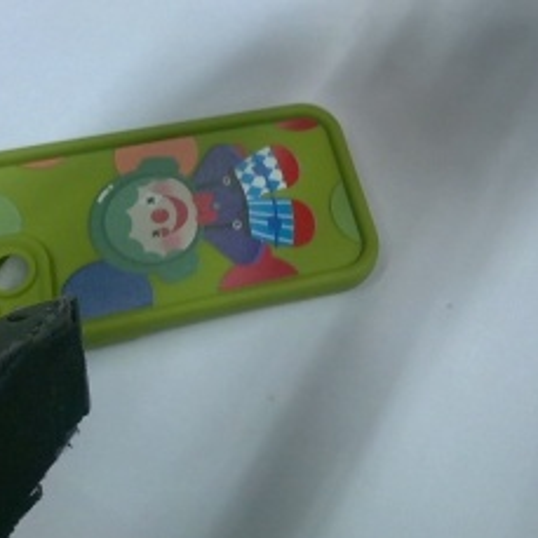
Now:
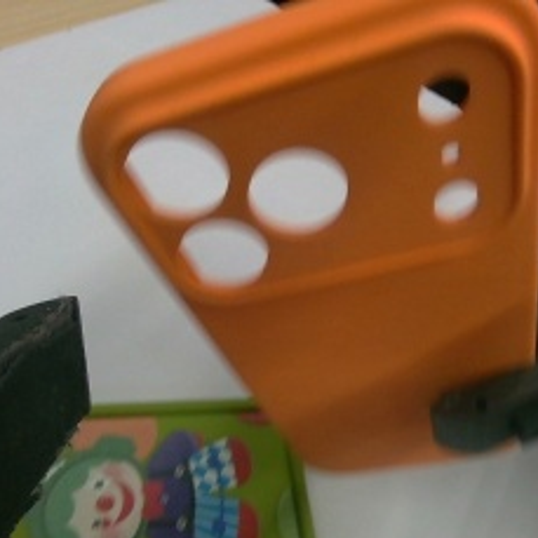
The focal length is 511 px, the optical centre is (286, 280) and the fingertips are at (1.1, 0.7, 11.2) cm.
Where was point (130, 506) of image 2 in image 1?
[184, 215]
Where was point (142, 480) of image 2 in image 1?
[191, 192]
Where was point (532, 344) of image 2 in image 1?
out of view
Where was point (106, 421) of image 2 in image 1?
[145, 145]
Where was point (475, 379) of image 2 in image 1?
out of view
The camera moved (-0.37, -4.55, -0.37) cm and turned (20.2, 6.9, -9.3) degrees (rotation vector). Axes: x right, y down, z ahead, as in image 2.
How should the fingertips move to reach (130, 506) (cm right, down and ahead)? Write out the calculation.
In image 1: (184, 215)
Lens distortion: small
Without the rotation = (184, 215) rotated by (-20.2, -6.9, 9.3) degrees = (114, 376)
Shift in y = 376 - 506 = -130 px
Pixels from centre = 376 - 280 = 96 px
Depth = (focal length * move down - pixels from centre * move ahead) / shift = (511 * (-4.55) - 96 * (-0.37)) / (-130) = (-2325.05 - (-35.52)) / (-130) = -2289.53 / (-130) = 17.6 cm
Right of the camera = (x - centre x) * depth / focal length = (130 - 286) * 17.6 / 511 = -5.4 cm
Down from the camera = (y - centre y) * depth / focal length = (506 - 280) * 17.6 / 511 = 7.8 cm
Offset = (right, down, depth) - fingertips = (-5.4, 7.8, 17.6) - (1.1, 0.7, 11.2) = (-6.5, 7.1, 6.4) cm
Would the fingertips close on that exact spot? no
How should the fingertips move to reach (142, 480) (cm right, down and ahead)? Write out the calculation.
In image 1: (191, 192)
Lens distortion: small
Without the rotation = (191, 192) rotated by (-20.2, -6.9, 9.3) degrees = (127, 354)
Shift in y = 354 - 480 = -126 px
Pixels from centre = 354 - 280 = 74 px
Depth = (focal length * move down - pixels from centre * move ahead) / shift = (511 * (-4.55) - 74 * (-0.37)) / (-126) = (-2325.05 - (-27.38)) / (-126) = -2297.67 / (-126) = 18.2 cm
Right of the camera = (x - centre x) * depth / focal length = (142 - 286) * 18.2 / 511 = -5.1 cm
Down from the camera = (y - centre y) * depth / focal length = (480 - 280) * 18.2 / 511 = 7.1 cm
Offset = (right, down, depth) - fingertips = (-5.1, 7.1, 18.2) - (1.1, 0.7, 11.2) = (-6.2, 6.4, 7.0) cm
Would the fingertips close on that exact spot? no
